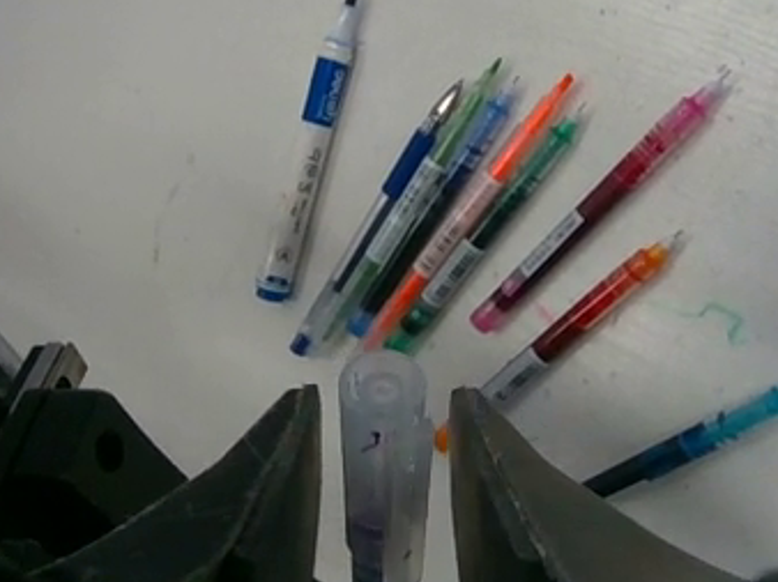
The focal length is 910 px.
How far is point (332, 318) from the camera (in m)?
0.381
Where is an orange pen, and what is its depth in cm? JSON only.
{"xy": [461, 219], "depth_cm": 33.9}
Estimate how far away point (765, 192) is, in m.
0.277
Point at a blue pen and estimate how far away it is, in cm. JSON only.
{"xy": [323, 314], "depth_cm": 38.4}
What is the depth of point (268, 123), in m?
0.421
